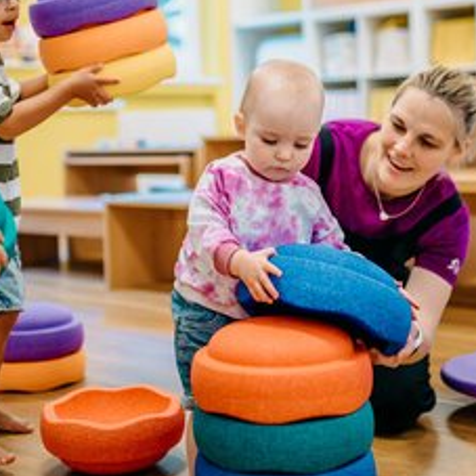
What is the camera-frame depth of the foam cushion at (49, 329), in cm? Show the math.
Opposite edges: (8, 339), (84, 338)
True size parallel to the image plane: about 19.4 cm
Size in pixels = sqrt((84 - 8)^2 + (339 - 338)^2) = 76 px
Focal length: about 990 px
Distance = focal length * true size / size in pixels = 990 * 19.4 / 76 = 252.7 cm
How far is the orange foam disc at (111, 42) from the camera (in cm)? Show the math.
Opposite edges: (41, 60), (166, 27)
True size parallel to the image plane: about 26.3 cm
Size in pixels = sqrt((166 - 41)^2 + (60 - 27)^2) = 129 px
Distance = focal length * true size / size in pixels = 990 * 26.3 / 129 = 201.8 cm
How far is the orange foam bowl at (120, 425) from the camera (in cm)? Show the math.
Opposite edges: (40, 434), (184, 426)
True size parallel to the image plane: about 26.3 cm
Size in pixels = sqrt((184 - 40)^2 + (434 - 426)^2) = 144 px
Distance = focal length * true size / size in pixels = 990 * 26.3 / 144 = 180.8 cm
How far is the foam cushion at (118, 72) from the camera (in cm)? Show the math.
Opposite edges: (50, 82), (171, 49)
True size parallel to the image plane: about 25.7 cm
Size in pixels = sqrt((171 - 50)^2 + (82 - 49)^2) = 125 px
Distance = focal length * true size / size in pixels = 990 * 25.7 / 125 = 203.5 cm
